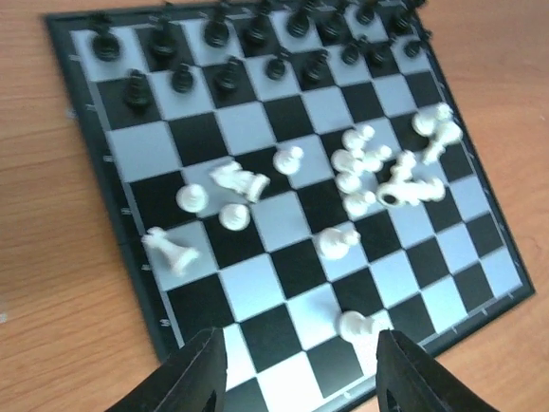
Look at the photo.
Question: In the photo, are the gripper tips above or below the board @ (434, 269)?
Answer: Below.

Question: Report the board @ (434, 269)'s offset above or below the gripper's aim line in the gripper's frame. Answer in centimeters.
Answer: Down by 7.5 centimeters.

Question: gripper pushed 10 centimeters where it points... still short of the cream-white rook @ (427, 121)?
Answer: Yep.

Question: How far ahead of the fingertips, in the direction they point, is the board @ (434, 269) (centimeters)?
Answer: 15.7 centimeters.

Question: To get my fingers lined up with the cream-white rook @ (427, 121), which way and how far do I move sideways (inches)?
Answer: Right by 3.7 inches.

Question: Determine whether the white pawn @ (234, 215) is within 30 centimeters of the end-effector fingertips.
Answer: Yep.

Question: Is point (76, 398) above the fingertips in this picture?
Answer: Nope.

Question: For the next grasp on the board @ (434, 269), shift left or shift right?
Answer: Right.

